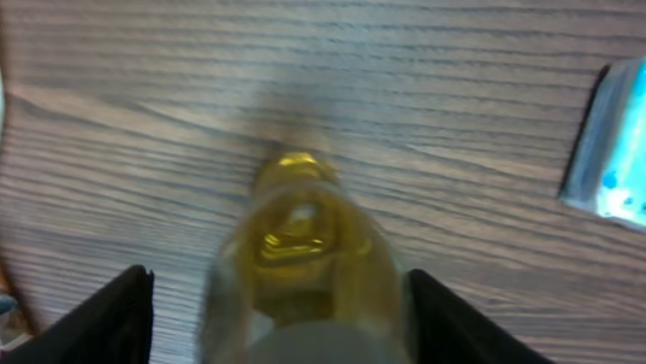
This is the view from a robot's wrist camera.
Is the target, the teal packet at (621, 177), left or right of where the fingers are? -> Right
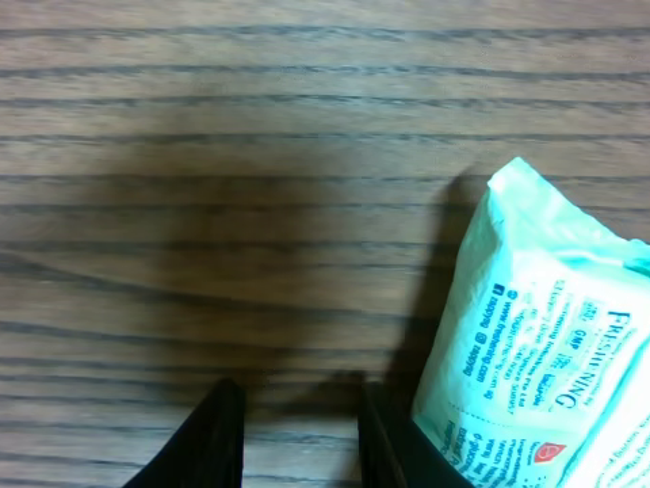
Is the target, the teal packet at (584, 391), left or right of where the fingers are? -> Right
